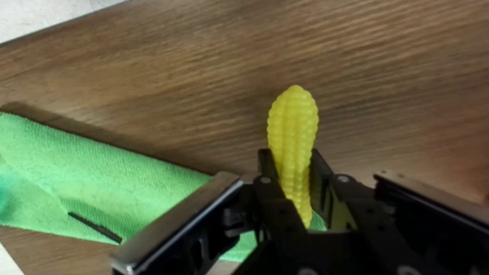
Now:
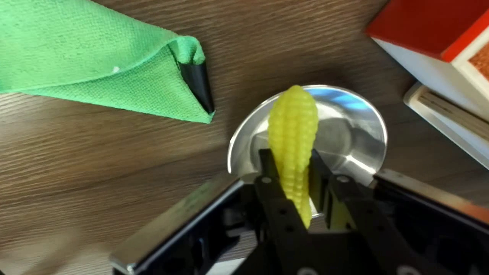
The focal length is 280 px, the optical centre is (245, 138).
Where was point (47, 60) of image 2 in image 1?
hidden
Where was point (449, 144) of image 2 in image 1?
out of view
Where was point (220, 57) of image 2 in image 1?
hidden
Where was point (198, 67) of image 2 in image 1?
hidden
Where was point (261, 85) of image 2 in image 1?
hidden
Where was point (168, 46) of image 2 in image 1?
hidden
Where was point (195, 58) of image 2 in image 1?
hidden
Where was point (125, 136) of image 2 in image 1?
out of view
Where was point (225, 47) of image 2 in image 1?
hidden
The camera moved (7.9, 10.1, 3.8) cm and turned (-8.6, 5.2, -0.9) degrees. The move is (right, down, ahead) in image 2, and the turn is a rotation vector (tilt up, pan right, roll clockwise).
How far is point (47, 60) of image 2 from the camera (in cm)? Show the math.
Same point in image 1: hidden, so can't triangulate
Depth: about 20.4 cm
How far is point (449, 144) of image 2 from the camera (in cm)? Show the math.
Same point in image 1: out of view, so can't triangulate
Depth: about 26.6 cm
